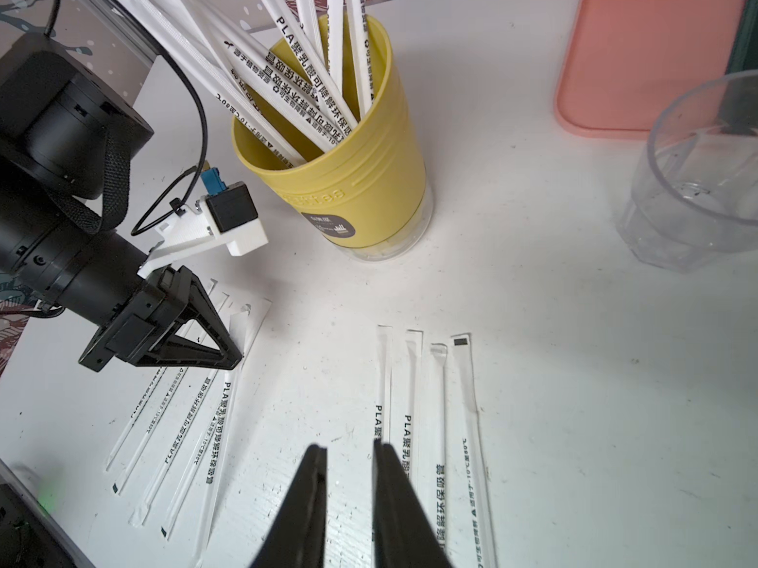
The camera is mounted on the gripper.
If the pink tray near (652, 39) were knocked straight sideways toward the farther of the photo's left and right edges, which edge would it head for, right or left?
Left

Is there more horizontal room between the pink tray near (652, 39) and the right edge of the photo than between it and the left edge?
No

